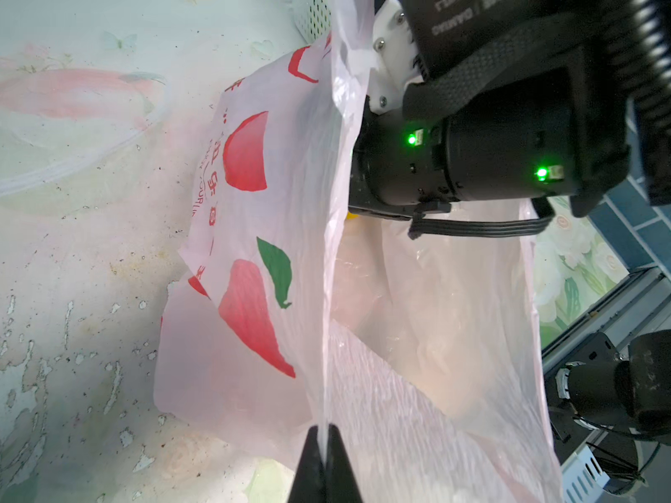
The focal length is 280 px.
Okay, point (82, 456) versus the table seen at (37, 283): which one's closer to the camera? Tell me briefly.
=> Point (82, 456) is closer.
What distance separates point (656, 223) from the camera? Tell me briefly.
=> Maybe 497 mm.
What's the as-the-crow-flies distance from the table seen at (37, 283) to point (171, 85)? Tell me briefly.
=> About 270 mm apart.
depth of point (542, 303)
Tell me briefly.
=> It's 411 mm away.
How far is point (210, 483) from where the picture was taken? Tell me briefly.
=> I'd say 227 mm.
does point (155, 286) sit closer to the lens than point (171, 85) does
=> yes
